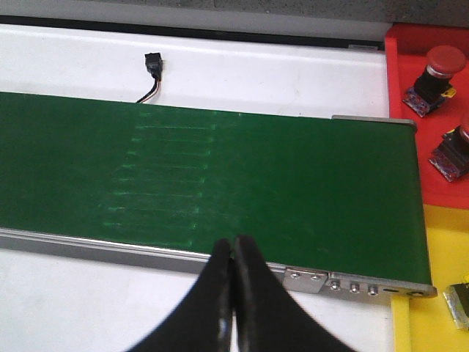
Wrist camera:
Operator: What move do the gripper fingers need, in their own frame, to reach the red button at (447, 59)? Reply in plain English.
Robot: Shift 21.2 cm to the right, 4.5 cm up and 28.5 cm forward.
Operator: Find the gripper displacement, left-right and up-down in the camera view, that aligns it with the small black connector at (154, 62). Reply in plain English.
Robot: Jog 10.9 cm to the left and 3.3 cm up.
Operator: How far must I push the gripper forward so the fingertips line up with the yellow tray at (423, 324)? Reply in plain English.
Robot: Approx. 15.4 cm.
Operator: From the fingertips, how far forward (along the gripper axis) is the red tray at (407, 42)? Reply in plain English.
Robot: It's 38.7 cm.
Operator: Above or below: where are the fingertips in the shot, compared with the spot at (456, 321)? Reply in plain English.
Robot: In the shot, the fingertips are above the spot at (456, 321).
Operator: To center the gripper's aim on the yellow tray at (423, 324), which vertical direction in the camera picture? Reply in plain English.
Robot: Down in the wrist-cam view.
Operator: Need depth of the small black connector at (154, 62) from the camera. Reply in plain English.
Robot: 47.8 cm.
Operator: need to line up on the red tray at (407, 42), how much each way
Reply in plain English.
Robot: About 21.4 cm to the right and 5.8 cm up.
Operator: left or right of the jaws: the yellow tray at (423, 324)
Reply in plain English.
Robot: Right.
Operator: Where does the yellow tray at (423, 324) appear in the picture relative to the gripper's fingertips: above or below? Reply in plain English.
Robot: In the picture, the yellow tray at (423, 324) is below the gripper's fingertips.
